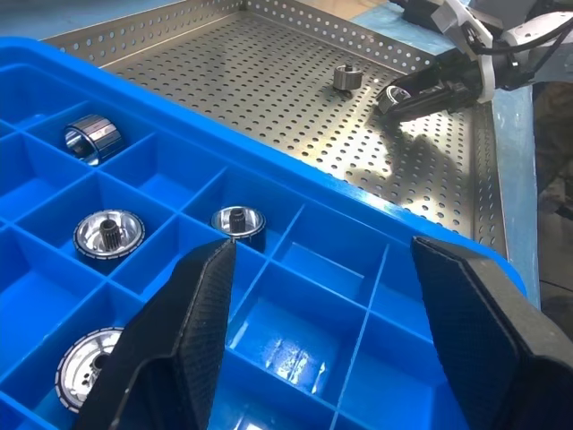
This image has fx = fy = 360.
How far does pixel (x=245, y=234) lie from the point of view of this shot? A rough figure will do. 20 cm
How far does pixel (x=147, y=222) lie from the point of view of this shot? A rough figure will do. 20 cm
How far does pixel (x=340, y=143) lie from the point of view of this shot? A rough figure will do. 36 cm
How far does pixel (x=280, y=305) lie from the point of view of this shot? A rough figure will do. 20 cm
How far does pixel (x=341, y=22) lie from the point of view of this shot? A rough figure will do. 53 cm
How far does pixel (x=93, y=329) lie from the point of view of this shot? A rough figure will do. 16 cm
